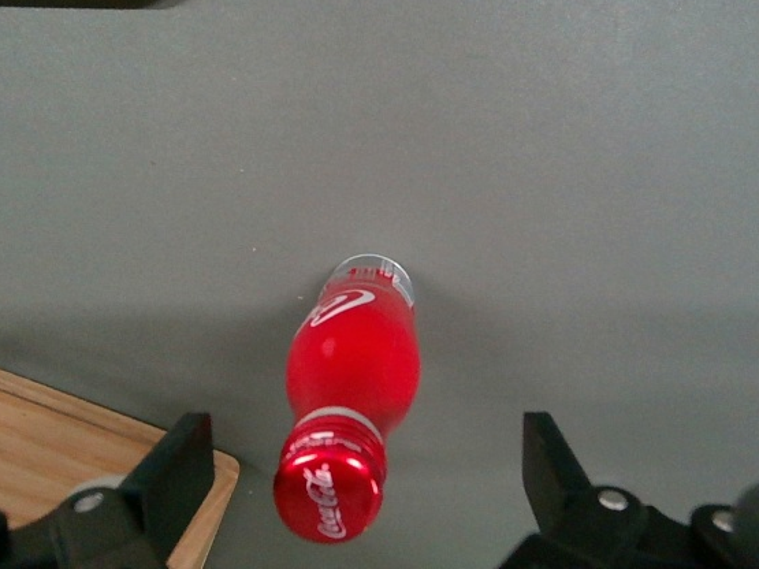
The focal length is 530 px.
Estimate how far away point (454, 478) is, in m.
0.333
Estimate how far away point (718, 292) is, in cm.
31.6
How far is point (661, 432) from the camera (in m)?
0.331
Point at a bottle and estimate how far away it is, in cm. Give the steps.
Position in the image: (353, 357)
Edge pixels: (288, 391), (409, 406)
Size in the image = sqrt((409 - 288)^2 + (406 - 391)^2) = 122 px
Actual size: about 4.3 cm
Distance = focal length * actual size / size in the image = 530 * 4.3 / 122 = 18.7 cm
